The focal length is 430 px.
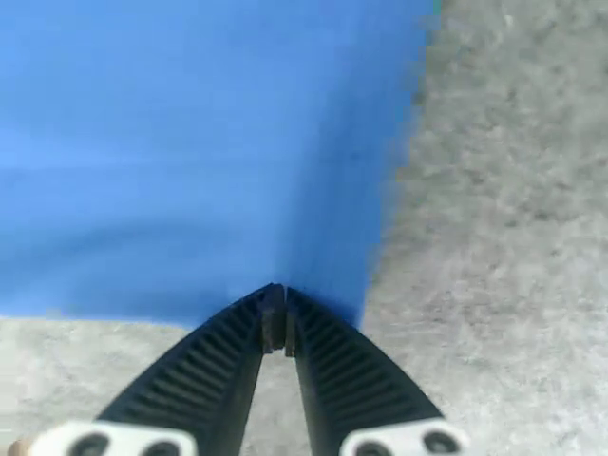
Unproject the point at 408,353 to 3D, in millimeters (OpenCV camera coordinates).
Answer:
(39, 46, 155)

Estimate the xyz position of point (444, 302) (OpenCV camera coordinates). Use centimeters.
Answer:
(4.7, 2.6, 14.3)

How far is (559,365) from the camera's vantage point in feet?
0.499

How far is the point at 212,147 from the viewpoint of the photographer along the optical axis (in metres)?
0.130

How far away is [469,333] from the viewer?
14.9 cm

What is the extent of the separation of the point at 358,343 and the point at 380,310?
0.045 meters

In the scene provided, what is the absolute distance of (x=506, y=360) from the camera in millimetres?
153

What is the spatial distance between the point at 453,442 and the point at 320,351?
36mm

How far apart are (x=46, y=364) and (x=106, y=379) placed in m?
0.027

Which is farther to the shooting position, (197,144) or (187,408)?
(197,144)

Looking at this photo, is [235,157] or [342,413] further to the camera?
[235,157]

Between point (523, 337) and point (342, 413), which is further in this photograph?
point (523, 337)

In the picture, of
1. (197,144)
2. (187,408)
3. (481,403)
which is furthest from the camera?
(481,403)

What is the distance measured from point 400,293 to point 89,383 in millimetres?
140

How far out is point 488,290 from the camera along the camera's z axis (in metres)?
0.138

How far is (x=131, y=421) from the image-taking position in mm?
79

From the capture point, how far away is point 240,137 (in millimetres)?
128

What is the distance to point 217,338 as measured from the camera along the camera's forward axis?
4.09 inches

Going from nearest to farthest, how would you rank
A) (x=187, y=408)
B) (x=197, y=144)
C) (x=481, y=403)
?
1. (x=187, y=408)
2. (x=197, y=144)
3. (x=481, y=403)

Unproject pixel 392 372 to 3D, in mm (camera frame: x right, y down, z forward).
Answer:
(20, 32, 93)

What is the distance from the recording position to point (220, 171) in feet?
0.435

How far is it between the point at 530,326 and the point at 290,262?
0.083 metres
